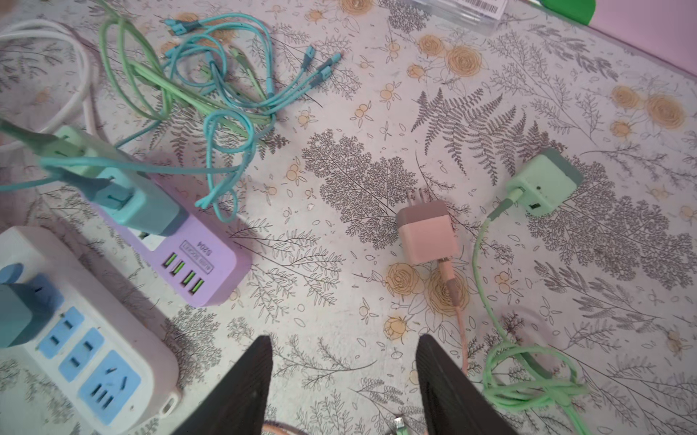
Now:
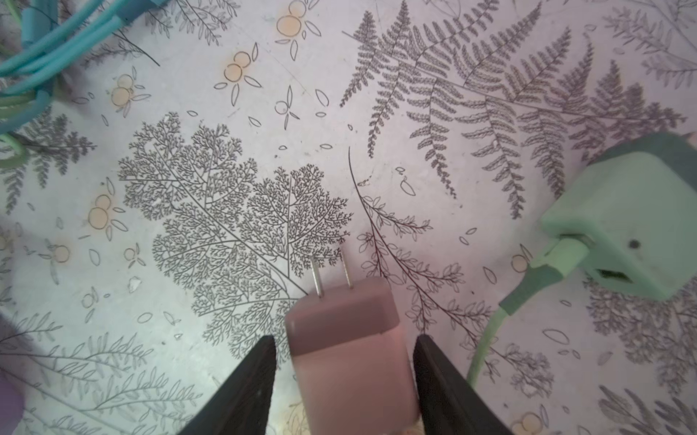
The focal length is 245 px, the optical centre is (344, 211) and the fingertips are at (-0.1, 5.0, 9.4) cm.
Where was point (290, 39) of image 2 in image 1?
[386, 100]
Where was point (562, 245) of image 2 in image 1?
[513, 191]
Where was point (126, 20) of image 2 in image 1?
[312, 86]
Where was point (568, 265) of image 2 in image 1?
[515, 197]
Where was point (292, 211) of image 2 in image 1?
[389, 177]
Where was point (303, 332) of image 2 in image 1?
[408, 215]
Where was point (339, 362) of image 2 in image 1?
[424, 226]
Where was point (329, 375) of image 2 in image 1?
[420, 231]
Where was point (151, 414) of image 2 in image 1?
[319, 268]
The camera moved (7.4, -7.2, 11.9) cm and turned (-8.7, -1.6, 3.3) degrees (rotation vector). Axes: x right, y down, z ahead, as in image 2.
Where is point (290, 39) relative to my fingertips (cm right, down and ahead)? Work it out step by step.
Match in image 1: (386, 100)
Lens distortion: small
Corrected for the turn = (386, 100) rotated by (8.7, 1.6, -3.3) degrees = (389, 48)
Shift in x = 389 − 290 = 99 px
Pixels from centre = 389 − 344 = 45 px
Depth = (focal length × move right − pixels from centre × move ahead) ÷ shift = (245 × 7.4 − 45 × 11.9) ÷ 99 = (1813 − 535.5) ÷ 99 = 1277.5 ÷ 99 = 12.9 cm
Right of the camera ≈ -2.8 cm
Down from the camera ≈ -8.6 cm
From the fingertips = (right, down, depth) − fingertips = (-2.8, -8.6, 12.9) − (-0.1, 5.0, 9.4) = (-2.7, -13.6, 3.5) cm
Would the fingertips close on that exact spot? no
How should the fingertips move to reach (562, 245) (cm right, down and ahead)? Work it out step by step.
Match in image 1: (513, 191)
Lens distortion: small
Corrected for the turn = (513, 191) rotated by (8.7, 1.6, -3.3) degrees = (526, 141)
Shift in y = 141 − 245 = -104 px
Pixels from centre = 141 − 211 = -70 px
Depth = (focal length × move down − pixels from centre × move ahead) ÷ shift = (245 × (-7.2) − (-70) × 11.9) ÷ (-104) = (-1764 − (-833)) ÷ (-104) = -931 ÷ (-104) = 9.0 cm
Right of the camera = (x − centre x) × depth ÷ focal length = (562 − 344) × 9.0 ÷ 245 = 8.0 cm
Down from the camera = (y − centre y) × depth ÷ focal length = (245 − 211) × 9.0 ÷ 245 = 1.2 cm
From the fingertips = (right, down, depth) − fingertips = (8.0, 1.2, 9.0) − (-0.1, 5.0, 9.4) = (8.1, -3.8, -0.4) cm
Would the fingertips close on that exact spot? no
